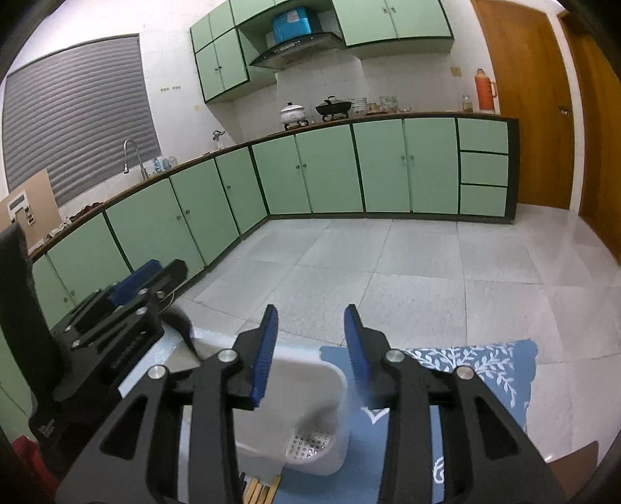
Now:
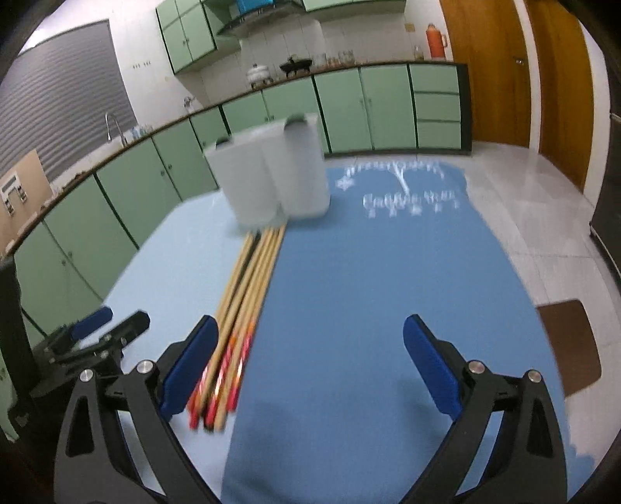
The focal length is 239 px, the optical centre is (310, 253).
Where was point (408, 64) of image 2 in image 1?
[456, 118]
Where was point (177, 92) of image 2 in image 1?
[207, 123]
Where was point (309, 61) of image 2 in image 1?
[348, 104]
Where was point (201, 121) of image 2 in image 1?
[227, 161]
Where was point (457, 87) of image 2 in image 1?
[506, 147]
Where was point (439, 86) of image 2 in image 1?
[487, 145]
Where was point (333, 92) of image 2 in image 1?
[372, 143]
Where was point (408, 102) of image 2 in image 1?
[453, 163]
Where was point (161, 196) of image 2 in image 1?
[175, 244]
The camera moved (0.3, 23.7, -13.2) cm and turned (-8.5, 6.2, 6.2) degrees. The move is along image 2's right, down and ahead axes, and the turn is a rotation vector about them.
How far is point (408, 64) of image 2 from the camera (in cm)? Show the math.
Same point in image 1: (456, 118)
Lens distortion: too large to triangulate
Estimated depth ~ 118.0 cm
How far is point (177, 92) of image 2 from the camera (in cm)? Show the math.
Same point in image 1: (207, 123)
Lens distortion: too large to triangulate
Estimated depth ~ 181.9 cm
